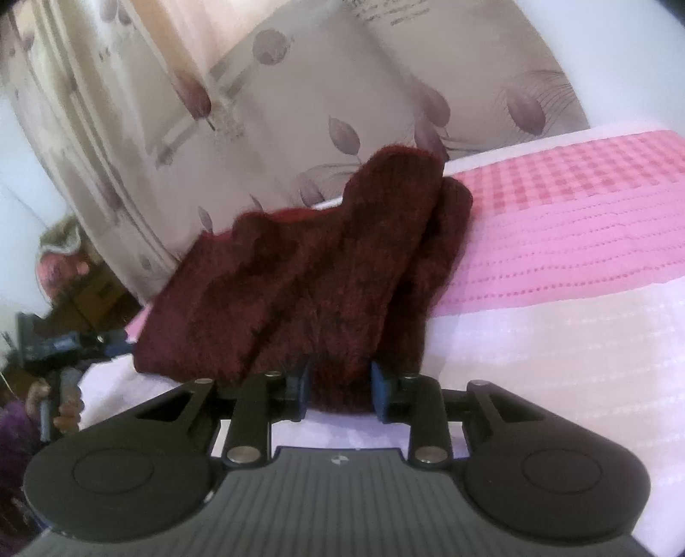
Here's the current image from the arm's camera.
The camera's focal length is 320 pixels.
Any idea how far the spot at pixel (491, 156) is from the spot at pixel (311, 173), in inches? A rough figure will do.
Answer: Roughly 14 in in a straight line.
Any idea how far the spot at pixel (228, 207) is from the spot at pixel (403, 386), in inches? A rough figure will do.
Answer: Roughly 31 in in a straight line.
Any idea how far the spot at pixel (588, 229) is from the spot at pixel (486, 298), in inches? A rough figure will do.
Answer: Roughly 4 in in a straight line.
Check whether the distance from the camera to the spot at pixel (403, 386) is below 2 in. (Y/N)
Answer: N
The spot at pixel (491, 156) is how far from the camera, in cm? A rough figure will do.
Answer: Somewhere near 41 cm.
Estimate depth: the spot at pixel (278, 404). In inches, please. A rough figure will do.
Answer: Around 3 in.
